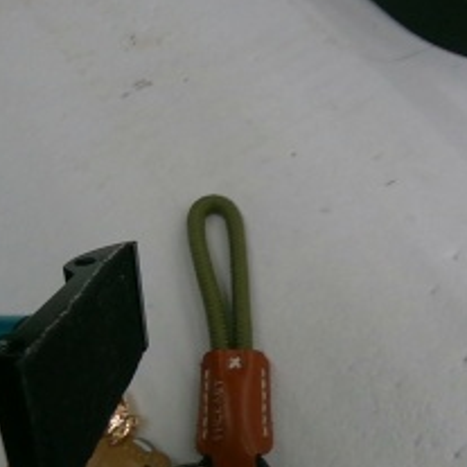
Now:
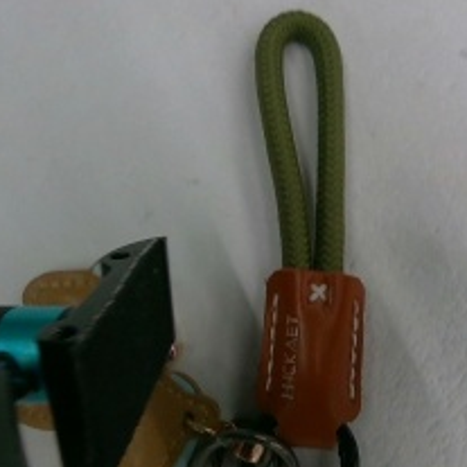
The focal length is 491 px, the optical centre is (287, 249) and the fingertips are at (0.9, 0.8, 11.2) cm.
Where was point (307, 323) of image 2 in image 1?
[228, 384]
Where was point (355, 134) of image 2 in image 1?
[256, 264]
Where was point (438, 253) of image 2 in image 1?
[321, 336]
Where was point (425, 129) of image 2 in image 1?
[303, 258]
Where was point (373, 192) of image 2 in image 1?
[272, 301]
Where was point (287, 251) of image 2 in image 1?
[213, 340]
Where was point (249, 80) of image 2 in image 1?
[183, 238]
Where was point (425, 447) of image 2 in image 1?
out of view
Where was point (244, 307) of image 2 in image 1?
[187, 389]
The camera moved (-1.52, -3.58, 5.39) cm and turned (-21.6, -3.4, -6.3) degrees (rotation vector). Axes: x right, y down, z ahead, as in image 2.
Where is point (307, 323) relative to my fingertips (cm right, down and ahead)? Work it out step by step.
Match in image 1: (228, 384)
Lens distortion: small
With the camera's turn undone = (228, 384) rotated by (21.6, 3.4, 6.3) degrees = (255, 190)
Disparity in y = 190 - 323 = -133 px
Pixels from centre = 190 - 249 = -59 px
Depth = (focal length * move down - pixels from centre * move ahead) / disparity = (491 * (-3.58) - (-59) * 5.39) / (-133) = (-1757.78 - (-318.01)) / (-133) = -1439.77 / (-133) = 10.8 cm
Right of the camera = (x - centre x) * depth / focal length = (307 - 287) * 10.8 / 491 = 0.4 cm
Down from the camera = (y - centre y) * depth / focal length = (323 - 249) * 10.8 / 491 = 1.6 cm
From the fingertips = (right, down, depth) - fingertips = (0.4, 1.6, 10.8) - (0.9, 0.8, 11.2) = (-0.5, 0.8, -0.4) cm
If I closed now, would that point be between the fingertips? yes
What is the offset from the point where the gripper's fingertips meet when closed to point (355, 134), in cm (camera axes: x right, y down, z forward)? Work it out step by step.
Match in image 1: (256, 264)
Lens distortion: small
With the camera's turn undone = (256, 264) rotated by (21.6, 3.4, 6.3) degrees = (294, 70)
Disparity in y = 70 - 134 = -64 px
Pixels from centre = 70 - 249 = -179 px
Depth = (focal length * move down - pixels from centre * move ahead) / disparity = (491 * (-3.58) - (-179) * 5.39) / (-64) = (-1757.78 - (-964.81)) / (-64) = -792.97 / (-64) = 12.4 cm
Right of the camera = (x - centre x) * depth / focal length = (355 - 287) * 12.4 / 491 = 1.7 cm
Down from the camera = (y - centre y) * depth / focal length = (134 - 249) * 12.4 / 491 = -2.9 cm
From the fingertips = (right, down, depth) - fingertips = (1.7, -2.9, 12.4) - (0.9, 0.8, 11.2) = (0.8, -3.7, 1.2) cm
If I closed now, would that point be between the fingertips? no
